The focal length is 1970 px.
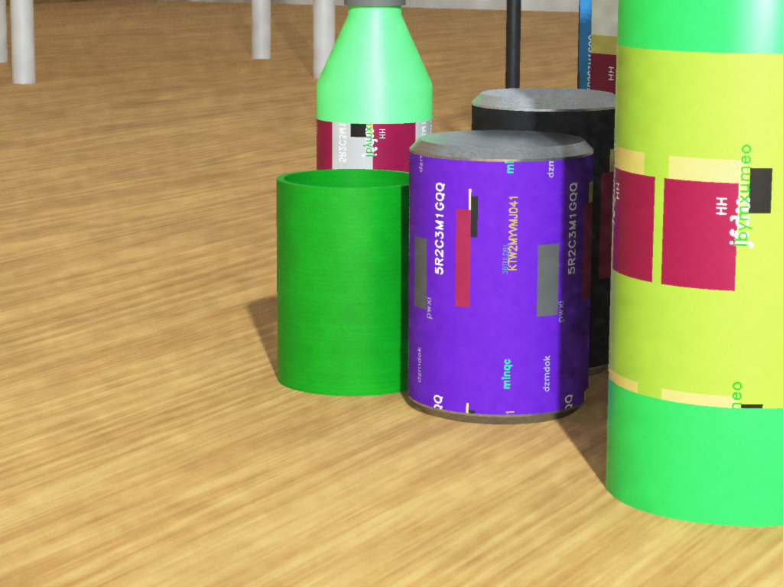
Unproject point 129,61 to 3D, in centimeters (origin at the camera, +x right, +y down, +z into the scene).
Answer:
(-37.3, -33.1, 280.1)

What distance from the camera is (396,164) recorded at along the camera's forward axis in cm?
94.4

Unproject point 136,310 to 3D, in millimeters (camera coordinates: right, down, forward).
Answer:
(-130, 9, 1003)

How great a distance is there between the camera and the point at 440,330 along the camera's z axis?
0.777 metres

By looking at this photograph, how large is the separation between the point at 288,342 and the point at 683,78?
0.262 m

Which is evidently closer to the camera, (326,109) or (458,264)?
(458,264)

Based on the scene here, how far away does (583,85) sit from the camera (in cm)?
103.6

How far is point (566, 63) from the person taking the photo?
2.814 meters

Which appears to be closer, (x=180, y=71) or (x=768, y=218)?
(x=768, y=218)

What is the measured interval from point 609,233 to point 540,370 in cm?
10.4

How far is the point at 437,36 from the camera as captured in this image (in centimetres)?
346.9

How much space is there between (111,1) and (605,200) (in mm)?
4233

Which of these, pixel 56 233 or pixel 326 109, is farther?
pixel 56 233

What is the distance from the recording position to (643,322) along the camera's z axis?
65.4 centimetres

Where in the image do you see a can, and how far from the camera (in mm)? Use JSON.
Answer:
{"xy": [499, 275], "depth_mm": 763}

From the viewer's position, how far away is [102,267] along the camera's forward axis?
113.0cm

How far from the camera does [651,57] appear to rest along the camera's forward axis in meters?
0.638

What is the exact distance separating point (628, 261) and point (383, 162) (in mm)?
300
